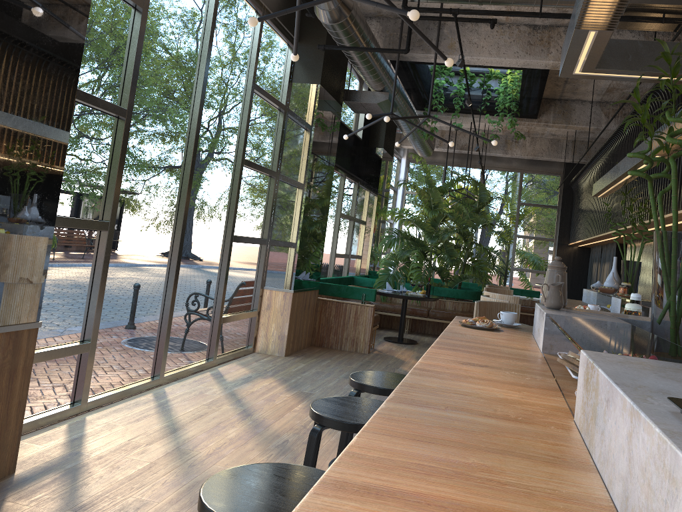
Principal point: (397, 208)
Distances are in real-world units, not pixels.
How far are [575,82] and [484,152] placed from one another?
4.67 meters

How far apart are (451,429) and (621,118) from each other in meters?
10.3

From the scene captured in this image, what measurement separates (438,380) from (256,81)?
5.48 metres

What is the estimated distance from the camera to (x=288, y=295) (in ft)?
23.0

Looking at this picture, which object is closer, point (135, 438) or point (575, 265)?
point (135, 438)

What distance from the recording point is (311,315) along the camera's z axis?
7.78 metres

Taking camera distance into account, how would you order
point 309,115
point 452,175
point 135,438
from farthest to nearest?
point 452,175
point 309,115
point 135,438

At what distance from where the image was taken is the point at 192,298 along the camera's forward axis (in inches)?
219

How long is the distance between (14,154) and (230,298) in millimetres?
3714

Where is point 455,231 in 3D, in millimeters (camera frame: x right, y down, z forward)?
(1063, 406, 10745)

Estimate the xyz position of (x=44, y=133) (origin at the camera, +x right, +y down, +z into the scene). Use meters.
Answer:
(-1.81, -0.39, 3.04)

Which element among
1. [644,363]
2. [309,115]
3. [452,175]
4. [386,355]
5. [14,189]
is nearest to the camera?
[644,363]

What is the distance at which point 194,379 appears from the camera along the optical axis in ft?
17.7

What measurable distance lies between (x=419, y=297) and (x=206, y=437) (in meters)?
5.10

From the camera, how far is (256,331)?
22.9 ft

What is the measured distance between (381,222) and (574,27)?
9.46 m

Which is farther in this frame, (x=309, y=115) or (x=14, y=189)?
(x=309, y=115)

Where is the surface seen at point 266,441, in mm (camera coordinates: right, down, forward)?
(-881, 1569, 3997)

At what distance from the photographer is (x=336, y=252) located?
32.9ft

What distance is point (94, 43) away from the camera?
3.94 metres

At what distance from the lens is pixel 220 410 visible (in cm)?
456

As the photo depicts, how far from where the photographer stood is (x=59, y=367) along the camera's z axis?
12.9 feet

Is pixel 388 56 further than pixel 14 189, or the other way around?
pixel 388 56
